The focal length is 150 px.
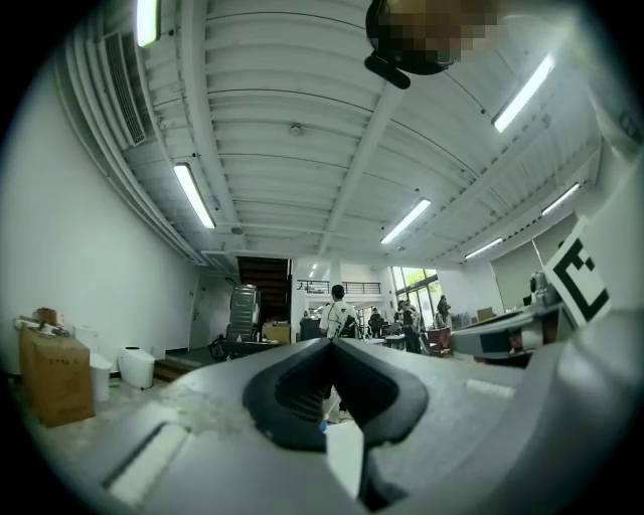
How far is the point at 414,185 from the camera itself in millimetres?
1875

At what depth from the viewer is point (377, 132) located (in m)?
1.154

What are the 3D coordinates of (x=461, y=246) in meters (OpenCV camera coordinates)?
(3.834, -0.364, 3.428)

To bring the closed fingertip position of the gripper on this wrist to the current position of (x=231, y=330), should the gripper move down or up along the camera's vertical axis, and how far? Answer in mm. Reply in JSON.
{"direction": "down", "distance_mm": 1325}

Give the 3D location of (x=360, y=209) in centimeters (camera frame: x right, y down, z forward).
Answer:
(57.8, -82.1, 237.7)

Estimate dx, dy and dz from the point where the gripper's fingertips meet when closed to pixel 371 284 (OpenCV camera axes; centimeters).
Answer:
(193.5, 97.0, 604.1)

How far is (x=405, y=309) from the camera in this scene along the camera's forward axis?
115.06 inches

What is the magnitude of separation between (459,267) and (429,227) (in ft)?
11.327

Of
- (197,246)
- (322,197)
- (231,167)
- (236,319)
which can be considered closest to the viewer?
(231,167)

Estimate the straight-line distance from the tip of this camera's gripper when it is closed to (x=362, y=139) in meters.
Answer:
1.849

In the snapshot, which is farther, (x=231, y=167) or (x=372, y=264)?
(x=372, y=264)

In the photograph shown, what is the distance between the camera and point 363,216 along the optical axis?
2543 mm

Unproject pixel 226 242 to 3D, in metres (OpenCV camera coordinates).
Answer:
(-2.230, -0.384, 3.077)

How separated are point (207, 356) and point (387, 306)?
238.42 inches

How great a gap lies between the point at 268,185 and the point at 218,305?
14.148ft

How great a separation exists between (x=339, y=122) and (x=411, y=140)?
813 mm

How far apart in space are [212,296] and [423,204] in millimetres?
5797

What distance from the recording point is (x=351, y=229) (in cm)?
290.3

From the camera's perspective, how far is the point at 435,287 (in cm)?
550.5

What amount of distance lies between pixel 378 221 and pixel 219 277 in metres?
5.060

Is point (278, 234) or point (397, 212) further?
point (278, 234)

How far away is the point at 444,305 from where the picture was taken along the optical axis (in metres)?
4.350

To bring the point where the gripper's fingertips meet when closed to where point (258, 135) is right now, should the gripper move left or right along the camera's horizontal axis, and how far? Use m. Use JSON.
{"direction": "left", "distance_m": 0.713}

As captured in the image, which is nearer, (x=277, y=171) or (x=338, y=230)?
(x=277, y=171)

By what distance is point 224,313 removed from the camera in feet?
13.591

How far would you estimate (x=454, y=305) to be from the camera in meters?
4.619

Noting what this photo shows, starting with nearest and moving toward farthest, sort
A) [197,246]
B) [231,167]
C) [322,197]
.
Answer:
1. [231,167]
2. [322,197]
3. [197,246]
